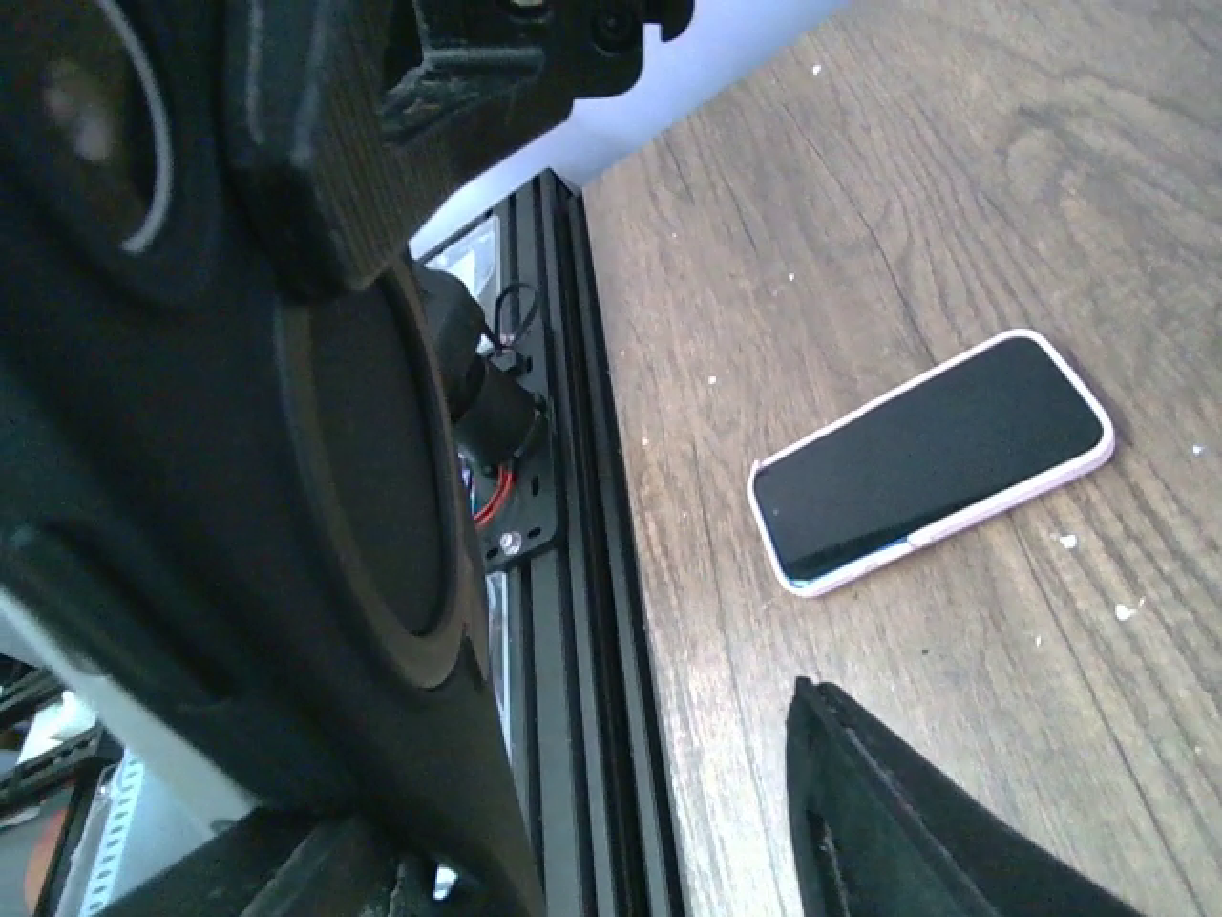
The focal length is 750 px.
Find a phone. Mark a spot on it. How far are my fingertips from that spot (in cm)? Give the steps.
Where the fingertips would meet: at (619, 727), depth ~ 9.5 cm
Phone: at (999, 425), depth ~ 32.2 cm
Ahead = object depth - fingertip depth = 32.2 - 9.5 = 22.7 cm
Right of the fingertips ~ 16.9 cm
Down from the fingertips ~ -4.9 cm
Straight-line distance = sqrt(ahead**2 + right**2 + down**2) = sqrt(22.7**2 + 16.9**2 + (-4.9)**2) = 28.7 cm
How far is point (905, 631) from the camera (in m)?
0.317
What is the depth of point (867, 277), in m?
0.417
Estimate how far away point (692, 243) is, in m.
0.521
